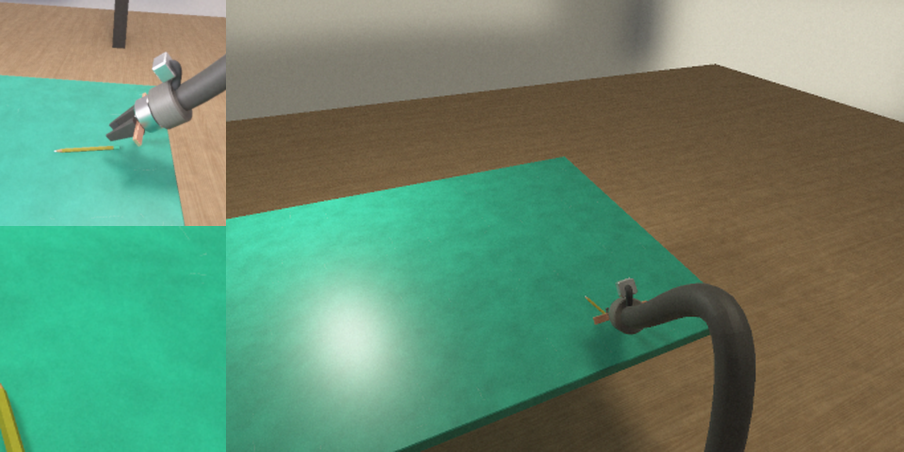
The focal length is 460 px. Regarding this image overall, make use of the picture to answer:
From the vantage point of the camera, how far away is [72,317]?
27.2 centimetres

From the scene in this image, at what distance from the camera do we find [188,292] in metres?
0.315

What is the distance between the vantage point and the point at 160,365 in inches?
9.96

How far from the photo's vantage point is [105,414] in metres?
0.219
